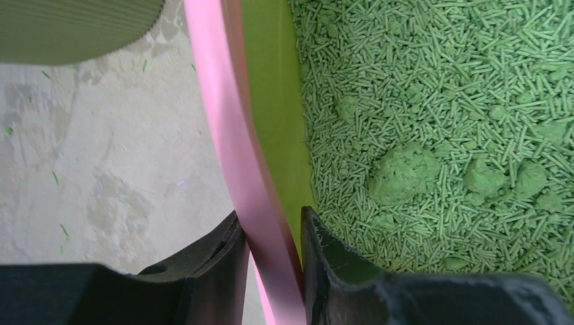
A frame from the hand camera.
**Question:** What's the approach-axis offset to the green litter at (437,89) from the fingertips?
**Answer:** 0.067 m

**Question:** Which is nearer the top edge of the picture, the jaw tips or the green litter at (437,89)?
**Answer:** the green litter at (437,89)

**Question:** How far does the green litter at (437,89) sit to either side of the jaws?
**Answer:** right by 0.094 m

